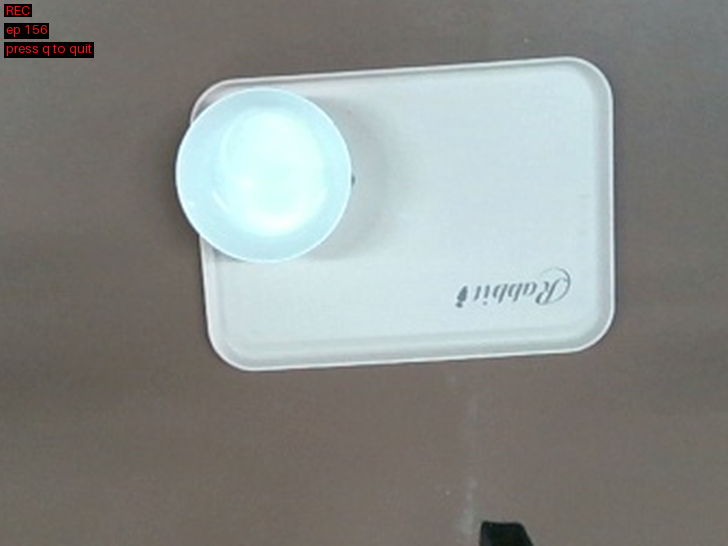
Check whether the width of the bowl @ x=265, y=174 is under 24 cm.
yes
